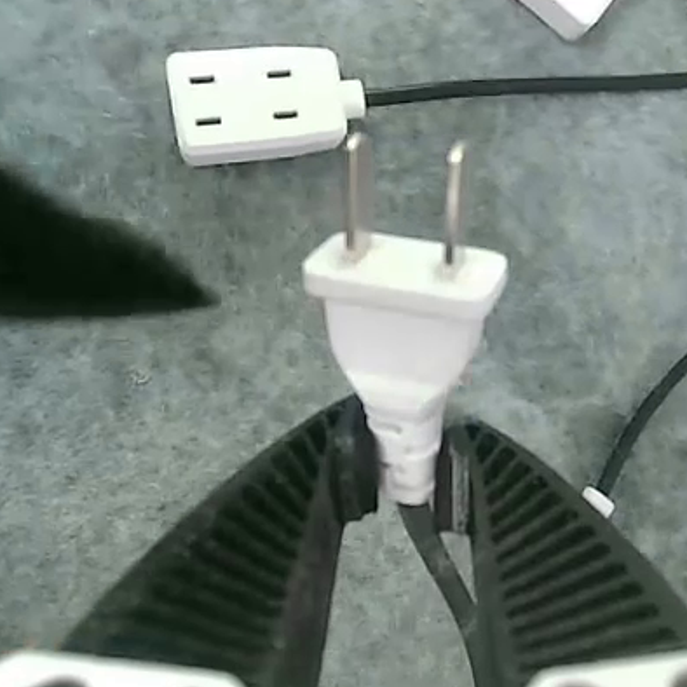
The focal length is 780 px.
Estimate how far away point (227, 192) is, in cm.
24.5
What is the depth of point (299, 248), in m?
0.250
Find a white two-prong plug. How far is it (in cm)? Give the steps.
Pixel: (407, 300)
Edges: (303, 280), (477, 341)
Apparent size = √((477 − 303)² + (341 − 280)²) = 184 px
Physical size ≈ 2.4 cm
Distance = focal length × physical size ÷ apparent size = 780 × 2.4 ÷ 184 = 10.2 cm
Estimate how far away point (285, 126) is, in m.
0.229
